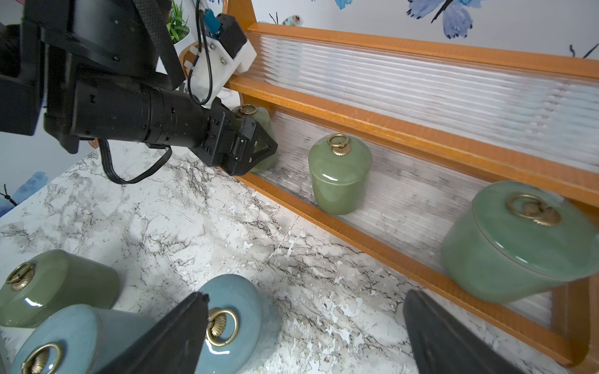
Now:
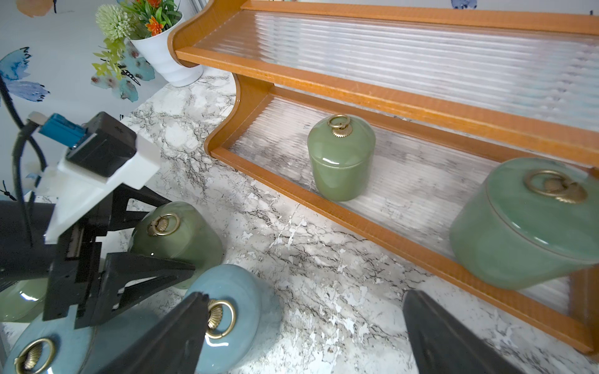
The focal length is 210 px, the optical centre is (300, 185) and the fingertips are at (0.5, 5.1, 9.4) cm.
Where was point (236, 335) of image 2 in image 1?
[238, 344]
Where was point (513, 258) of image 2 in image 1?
[497, 274]
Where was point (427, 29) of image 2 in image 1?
[420, 60]
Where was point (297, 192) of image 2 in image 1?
[297, 204]
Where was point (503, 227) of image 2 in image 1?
[487, 245]
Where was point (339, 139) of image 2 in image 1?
[338, 157]
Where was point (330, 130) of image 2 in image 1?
[330, 148]
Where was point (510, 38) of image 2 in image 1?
[494, 73]
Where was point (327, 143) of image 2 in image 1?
[327, 160]
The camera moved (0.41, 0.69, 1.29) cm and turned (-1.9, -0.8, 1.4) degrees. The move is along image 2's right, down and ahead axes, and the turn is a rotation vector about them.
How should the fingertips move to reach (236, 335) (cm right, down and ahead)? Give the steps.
In image 1: (238, 344)
Lens distortion: small
Corrected for the turn = (238, 344) rotated by (1.9, 0.8, -1.4) degrees = (246, 334)
Shift in x = 246 - 236 = 10 px
Pixels from centre = 246 - 300 = -54 px
Depth = (focal length * move right - pixels from centre * move ahead) / shift = (210 * 0.41 - (-54) * 1.29) / 10 = (86.1 - (-69.66)) / 10 = 155.76 / 10 = 15.6 cm
Right of the camera ~ -4.8 cm
Down from the camera ~ 10.4 cm
From the fingertips = (right, down, depth) - fingertips = (-4.8, 10.4, 15.6) - (0.5, 5.1, 9.4) = (-5.3, 5.3, 6.2) cm
Between the fingers? no
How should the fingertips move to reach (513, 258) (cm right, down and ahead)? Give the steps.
In image 1: (497, 274)
Lens distortion: small
Corrected for the turn = (497, 274) rotated by (1.9, 0.8, -1.4) degrees = (502, 262)
Shift in x = 502 - 513 = -11 px
Pixels from centre = 502 - 300 = 202 px
Depth = (focal length * move right - pixels from centre * move ahead) / shift = (210 * 0.41 - 202 * 1.29) / (-11) = (86.1 - 260.58) / (-11) = -174.48 / (-11) = 15.9 cm
Right of the camera ~ 16.2 cm
Down from the camera ~ 5.2 cm
From the fingertips = (right, down, depth) - fingertips = (16.2, 5.2, 15.9) - (0.5, 5.1, 9.4) = (15.7, 0.1, 6.5) cm
Between the fingers? no
